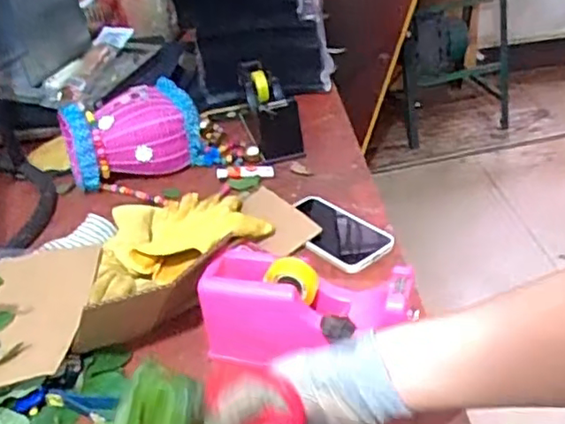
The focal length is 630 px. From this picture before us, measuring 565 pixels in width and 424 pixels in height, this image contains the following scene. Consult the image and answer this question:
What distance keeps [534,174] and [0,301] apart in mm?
2520

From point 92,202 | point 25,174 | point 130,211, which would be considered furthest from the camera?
point 25,174

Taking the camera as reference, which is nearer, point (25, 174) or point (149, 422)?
point (149, 422)

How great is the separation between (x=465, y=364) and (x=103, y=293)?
43.1 cm

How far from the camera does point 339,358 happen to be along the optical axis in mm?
435

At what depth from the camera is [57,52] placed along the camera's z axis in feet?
3.78

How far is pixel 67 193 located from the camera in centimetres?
98.0

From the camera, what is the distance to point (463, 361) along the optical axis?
15.63 inches

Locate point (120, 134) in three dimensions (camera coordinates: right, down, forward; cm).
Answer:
(-23.3, -11.1, 91.6)

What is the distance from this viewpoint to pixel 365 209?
2.743 ft

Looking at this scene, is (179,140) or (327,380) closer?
(327,380)

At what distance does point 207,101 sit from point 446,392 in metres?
0.89

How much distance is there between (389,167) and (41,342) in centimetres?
230.1

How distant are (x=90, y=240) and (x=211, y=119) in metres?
0.40

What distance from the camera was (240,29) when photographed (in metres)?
1.02

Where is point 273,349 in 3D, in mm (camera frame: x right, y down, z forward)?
(-8, 131, 605)

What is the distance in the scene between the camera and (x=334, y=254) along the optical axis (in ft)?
2.52

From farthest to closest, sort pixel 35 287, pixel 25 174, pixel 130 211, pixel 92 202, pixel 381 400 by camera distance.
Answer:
1. pixel 25 174
2. pixel 92 202
3. pixel 130 211
4. pixel 35 287
5. pixel 381 400

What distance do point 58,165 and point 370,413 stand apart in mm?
762

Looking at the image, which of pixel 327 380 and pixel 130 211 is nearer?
pixel 327 380

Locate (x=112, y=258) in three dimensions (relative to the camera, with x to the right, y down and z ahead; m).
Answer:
(-0.198, 0.055, 0.743)

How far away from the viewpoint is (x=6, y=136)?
1046mm

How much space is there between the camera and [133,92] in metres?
0.97
